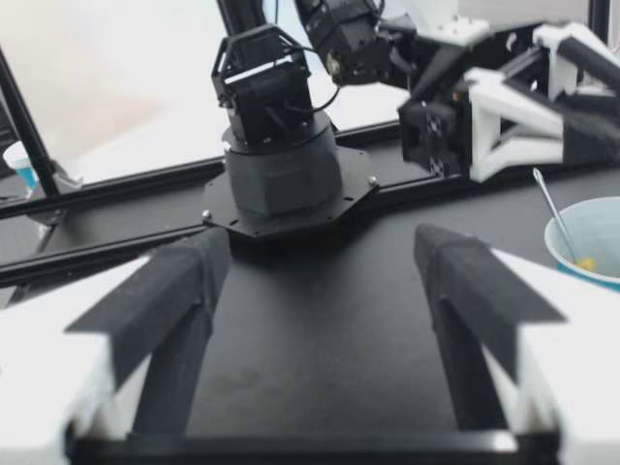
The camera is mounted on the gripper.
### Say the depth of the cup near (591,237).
43.3 cm

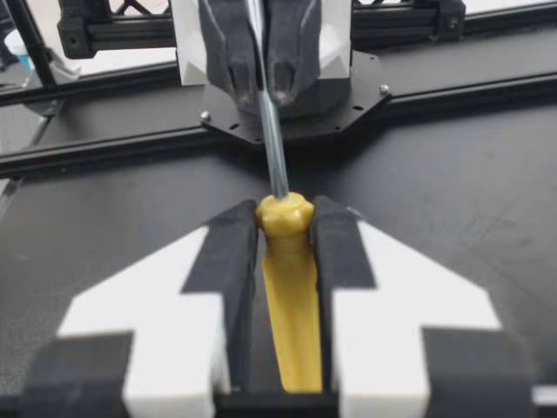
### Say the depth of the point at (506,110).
56.5 cm

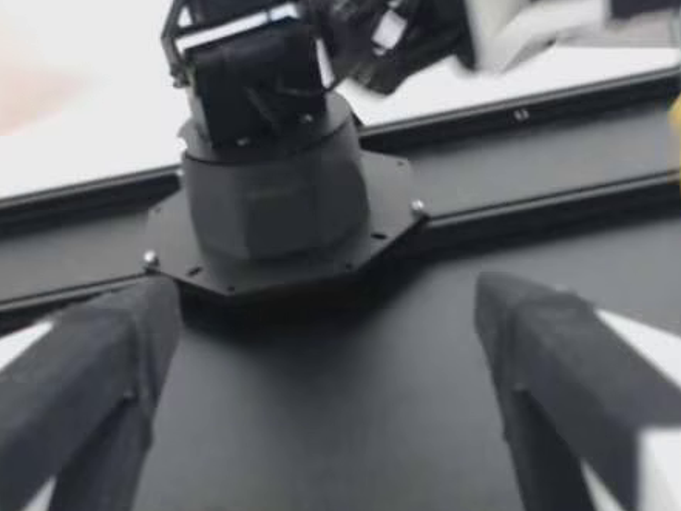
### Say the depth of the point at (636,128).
80.9 cm

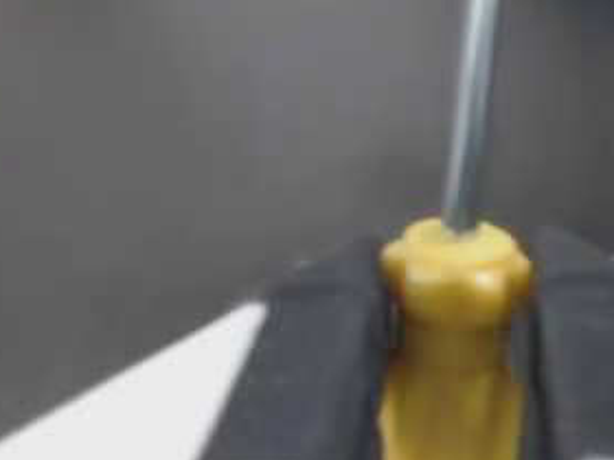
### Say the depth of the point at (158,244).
43.2 cm

